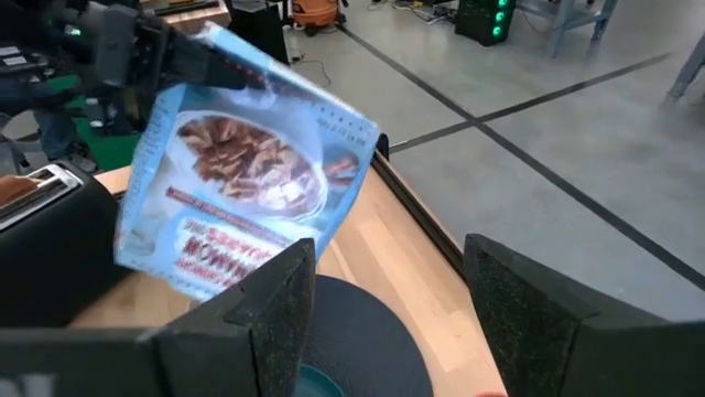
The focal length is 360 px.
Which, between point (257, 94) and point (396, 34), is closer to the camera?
point (257, 94)

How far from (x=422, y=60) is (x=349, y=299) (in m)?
3.25

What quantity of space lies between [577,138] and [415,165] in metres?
1.09

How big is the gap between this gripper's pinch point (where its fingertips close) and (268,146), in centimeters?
29.5

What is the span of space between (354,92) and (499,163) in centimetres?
137.6

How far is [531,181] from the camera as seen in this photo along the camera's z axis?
6.666 feet

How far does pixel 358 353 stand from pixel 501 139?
2.20m

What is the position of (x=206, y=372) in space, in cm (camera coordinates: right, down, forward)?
(-1.8, 2.2, 4.5)

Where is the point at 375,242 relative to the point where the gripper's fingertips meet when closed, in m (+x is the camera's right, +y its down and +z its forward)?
(0.031, 0.057, 0.519)

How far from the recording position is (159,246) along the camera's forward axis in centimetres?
40.3

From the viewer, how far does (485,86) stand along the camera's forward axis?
9.584 feet

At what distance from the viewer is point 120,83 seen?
0.26m

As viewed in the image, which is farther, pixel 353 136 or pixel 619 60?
pixel 619 60

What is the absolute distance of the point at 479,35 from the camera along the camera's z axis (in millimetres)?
3596

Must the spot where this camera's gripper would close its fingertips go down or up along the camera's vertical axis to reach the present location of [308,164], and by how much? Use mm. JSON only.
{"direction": "up", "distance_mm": 55}

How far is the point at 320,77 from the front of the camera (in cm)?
322.9

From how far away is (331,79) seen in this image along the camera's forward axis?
319.5cm

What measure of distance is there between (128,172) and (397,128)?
6.421 feet

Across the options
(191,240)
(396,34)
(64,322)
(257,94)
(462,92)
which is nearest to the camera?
(257,94)

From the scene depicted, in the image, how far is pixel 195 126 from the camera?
36.2 centimetres

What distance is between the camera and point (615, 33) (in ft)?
11.43

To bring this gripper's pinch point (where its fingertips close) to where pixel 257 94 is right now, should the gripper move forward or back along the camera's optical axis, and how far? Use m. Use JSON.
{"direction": "forward", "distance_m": 0.242}

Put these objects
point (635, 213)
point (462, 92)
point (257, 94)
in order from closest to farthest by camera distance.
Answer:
1. point (257, 94)
2. point (635, 213)
3. point (462, 92)

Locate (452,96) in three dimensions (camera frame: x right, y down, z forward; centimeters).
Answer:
(79.7, -80.9, 283.3)

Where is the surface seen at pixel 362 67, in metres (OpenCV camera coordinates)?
(0.106, -1.216, 3.328)

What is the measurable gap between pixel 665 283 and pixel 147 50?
6.490 ft

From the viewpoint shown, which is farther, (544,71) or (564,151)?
(544,71)
